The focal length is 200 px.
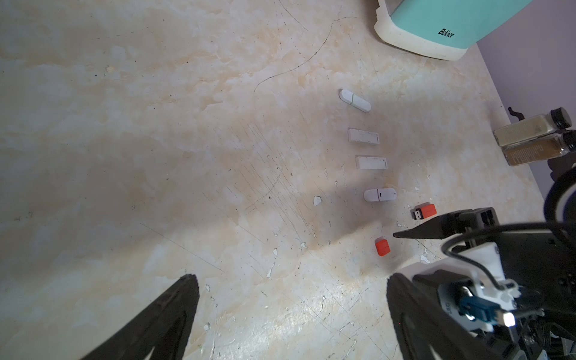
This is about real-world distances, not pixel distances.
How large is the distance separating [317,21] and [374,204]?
300 millimetres

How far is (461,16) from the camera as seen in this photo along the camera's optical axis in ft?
1.206

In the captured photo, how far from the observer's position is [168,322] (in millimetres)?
79

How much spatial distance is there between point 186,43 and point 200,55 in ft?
0.064

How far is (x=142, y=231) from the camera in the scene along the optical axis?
185 millimetres

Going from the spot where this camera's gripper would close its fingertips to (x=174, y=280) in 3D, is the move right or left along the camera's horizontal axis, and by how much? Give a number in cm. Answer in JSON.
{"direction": "left", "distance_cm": 10.7}

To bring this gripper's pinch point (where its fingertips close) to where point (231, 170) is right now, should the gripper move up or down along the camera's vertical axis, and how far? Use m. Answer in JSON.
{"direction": "up", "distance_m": 0.053}

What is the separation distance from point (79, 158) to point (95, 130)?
0.028 metres

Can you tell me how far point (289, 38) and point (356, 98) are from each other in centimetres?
13.7

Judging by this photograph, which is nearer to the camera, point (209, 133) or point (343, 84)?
point (209, 133)

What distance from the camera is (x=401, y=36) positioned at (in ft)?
1.263

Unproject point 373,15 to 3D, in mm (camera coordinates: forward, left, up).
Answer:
(413, -171, 303)

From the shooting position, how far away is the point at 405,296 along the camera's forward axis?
79 mm

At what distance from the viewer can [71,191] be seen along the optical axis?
17.2 centimetres

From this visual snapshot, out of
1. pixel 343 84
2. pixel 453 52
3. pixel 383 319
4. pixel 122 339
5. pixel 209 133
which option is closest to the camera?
pixel 122 339

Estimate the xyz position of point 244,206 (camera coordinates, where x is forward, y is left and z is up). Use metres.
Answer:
(0.227, 0.051, -0.035)

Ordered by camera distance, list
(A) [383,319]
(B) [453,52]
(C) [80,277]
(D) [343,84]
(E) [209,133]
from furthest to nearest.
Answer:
(B) [453,52] → (D) [343,84] → (A) [383,319] → (E) [209,133] → (C) [80,277]

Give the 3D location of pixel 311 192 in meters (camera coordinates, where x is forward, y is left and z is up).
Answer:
(0.265, -0.029, -0.024)

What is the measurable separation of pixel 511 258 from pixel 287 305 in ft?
0.695

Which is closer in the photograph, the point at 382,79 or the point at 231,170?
the point at 231,170

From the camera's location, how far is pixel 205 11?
263 mm

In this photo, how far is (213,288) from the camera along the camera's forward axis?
197mm

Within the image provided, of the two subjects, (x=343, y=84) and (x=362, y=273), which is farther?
(x=343, y=84)

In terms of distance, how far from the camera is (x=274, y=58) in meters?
0.290

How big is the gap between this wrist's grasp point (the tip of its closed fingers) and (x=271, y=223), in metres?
0.141

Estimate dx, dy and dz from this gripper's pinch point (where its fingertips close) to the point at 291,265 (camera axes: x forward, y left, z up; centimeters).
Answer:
(13.7, -0.1, -4.9)

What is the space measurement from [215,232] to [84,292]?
105 mm
